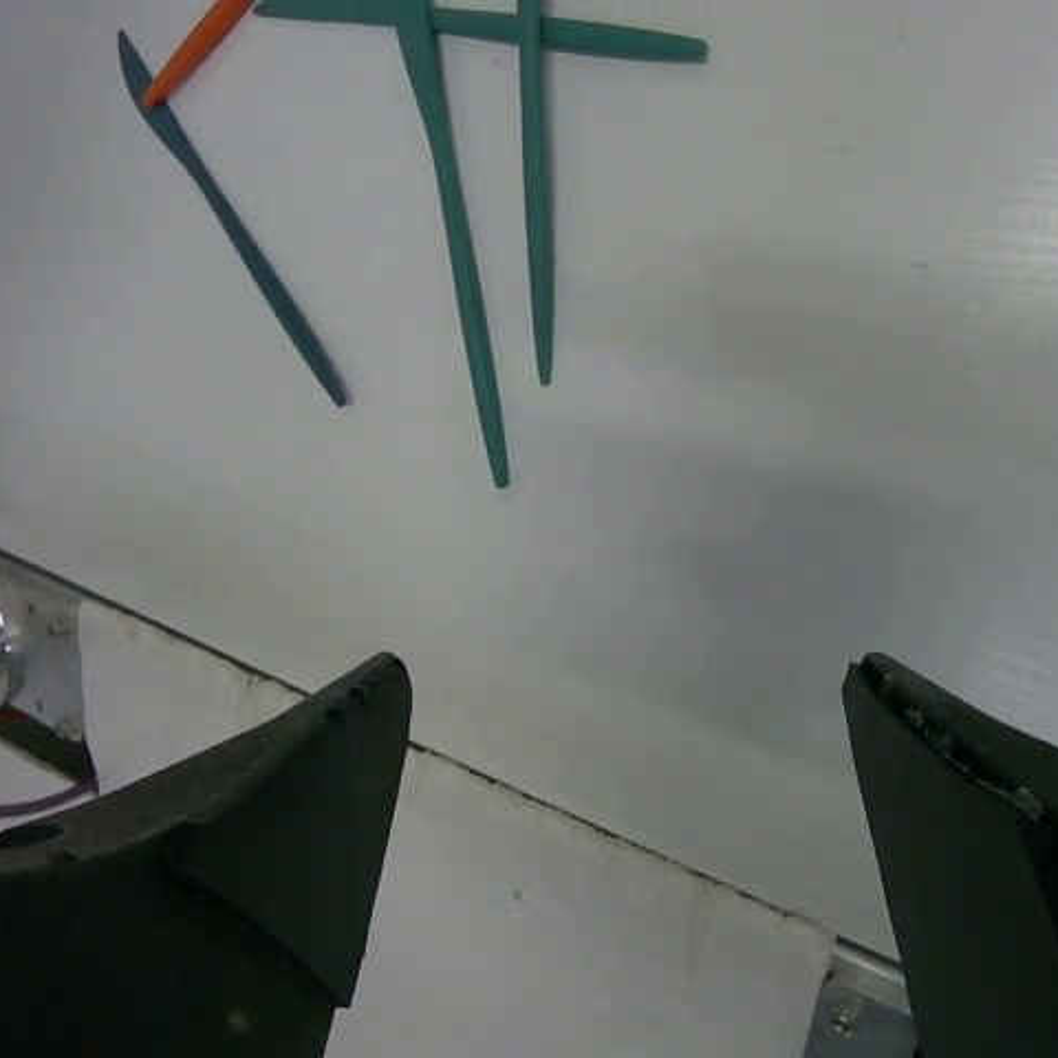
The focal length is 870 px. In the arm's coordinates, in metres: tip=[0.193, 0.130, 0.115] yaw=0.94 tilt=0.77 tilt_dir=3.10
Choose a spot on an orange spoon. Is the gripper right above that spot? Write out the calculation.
Orange spoon: pixel (184, 54)
Where the gripper would land: (834, 529)
Gap right in the image ≈ -0.262 m
Gap up in the image ≈ 0.168 m
Image right, in the arm's axes = (cos(yaw), sin(yaw)) = (cos(0.94), sin(0.94)) = (0.590, 0.808)
Image up, in the arm's axes = (-sin(yaw), cos(yaw)) = (-0.808, 0.590)
Move = gap right · image right + gap up · image up = -0.262 · (0.590, 0.808) + 0.168 · (-0.808, 0.590) = (-0.290, -0.113) m
New position = tip + move = (0.193, 0.130) + (-0.290, -0.113) = (-0.097, 0.017) m
Length of the move = √((-0.290)² + (-0.113)²) = 0.311 m
Lined up (within 0.02 m)? 0.311 ≥ 0.02, so no
